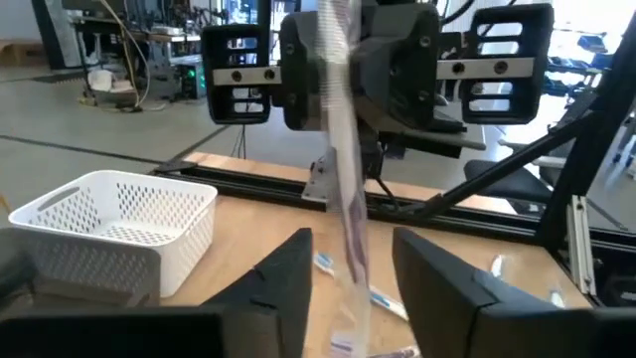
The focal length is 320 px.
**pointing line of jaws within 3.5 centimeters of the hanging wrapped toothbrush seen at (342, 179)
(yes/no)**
yes

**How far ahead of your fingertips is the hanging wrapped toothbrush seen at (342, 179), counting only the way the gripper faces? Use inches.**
0.5

